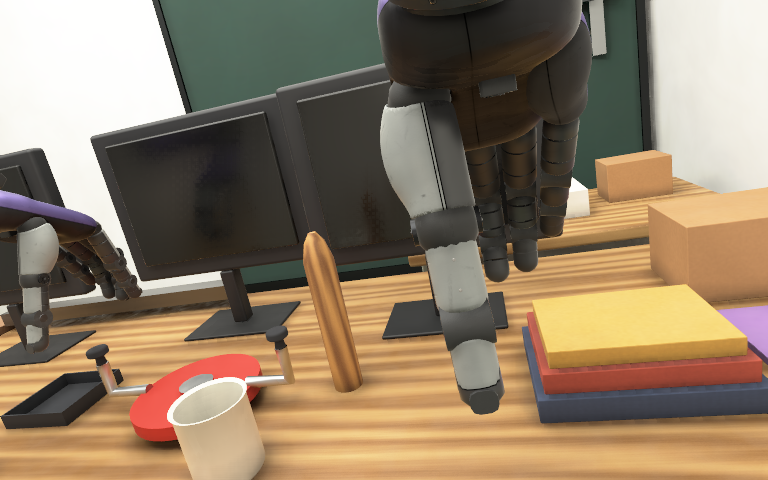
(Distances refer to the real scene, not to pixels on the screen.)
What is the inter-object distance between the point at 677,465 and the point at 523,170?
14.35 inches

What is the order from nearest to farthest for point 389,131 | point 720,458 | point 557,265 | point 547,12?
point 547,12
point 389,131
point 720,458
point 557,265

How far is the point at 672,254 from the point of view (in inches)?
32.64

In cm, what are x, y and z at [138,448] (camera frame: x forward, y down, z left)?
(70.3, 32.1, 37.8)

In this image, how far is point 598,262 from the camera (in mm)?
1043

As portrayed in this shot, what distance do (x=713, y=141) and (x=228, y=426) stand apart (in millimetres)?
1584

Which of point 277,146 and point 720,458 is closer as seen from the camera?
point 720,458

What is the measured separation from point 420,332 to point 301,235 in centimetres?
34.2

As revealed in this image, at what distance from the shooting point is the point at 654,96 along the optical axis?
1829mm

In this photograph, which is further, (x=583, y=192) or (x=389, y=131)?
(x=583, y=192)

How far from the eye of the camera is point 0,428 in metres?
0.85

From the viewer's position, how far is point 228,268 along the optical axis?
1.07 m

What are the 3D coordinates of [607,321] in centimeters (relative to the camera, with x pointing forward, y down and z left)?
(61.5, 11.0, -30.1)

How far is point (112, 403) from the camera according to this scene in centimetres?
85.7

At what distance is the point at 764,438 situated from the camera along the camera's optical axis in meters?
0.49

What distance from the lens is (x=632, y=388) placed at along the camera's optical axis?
555 mm

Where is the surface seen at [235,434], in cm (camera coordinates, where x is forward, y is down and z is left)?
(56.8, 24.2, 18.5)

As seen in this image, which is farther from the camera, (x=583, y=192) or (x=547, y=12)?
(x=583, y=192)

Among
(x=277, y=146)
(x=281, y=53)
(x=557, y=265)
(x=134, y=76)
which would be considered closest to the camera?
(x=277, y=146)

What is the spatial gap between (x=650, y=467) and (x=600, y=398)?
0.09 m

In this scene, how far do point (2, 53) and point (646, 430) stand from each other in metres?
3.12

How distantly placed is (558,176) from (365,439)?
0.44 metres

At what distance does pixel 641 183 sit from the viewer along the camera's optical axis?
4.548 feet
